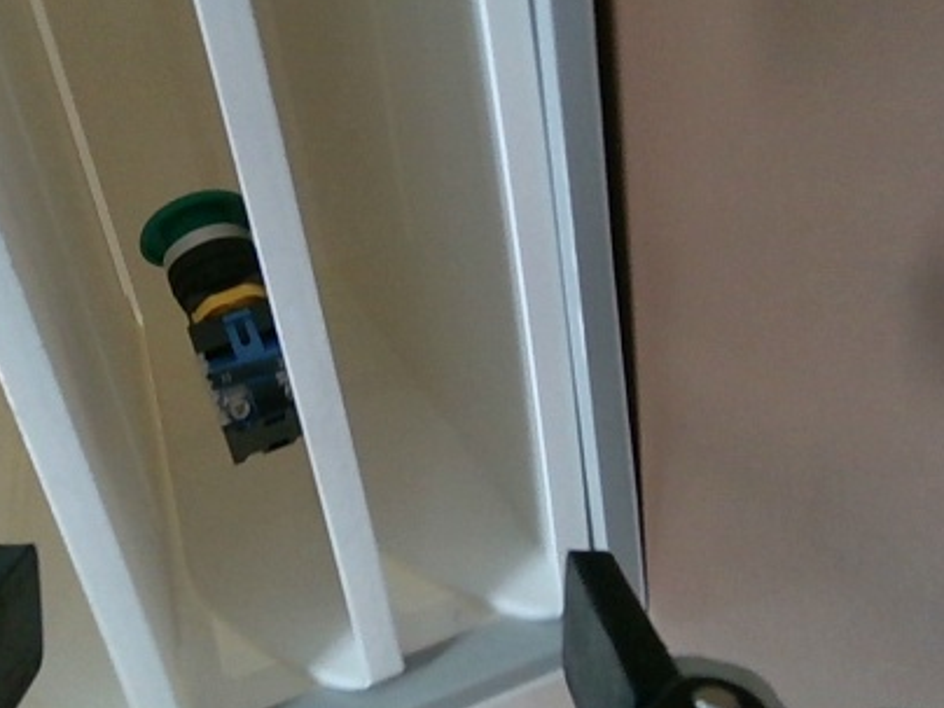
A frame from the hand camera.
Compared with the fingertips, the green-capped button seen at <216, 321> sits off to the side by 1.2 in left.
To aim directly at the green-capped button seen at <216, 321>, the end effector must shift, in its own camera frame, up.
The green-capped button seen at <216, 321> sits 10.2 in from the camera.
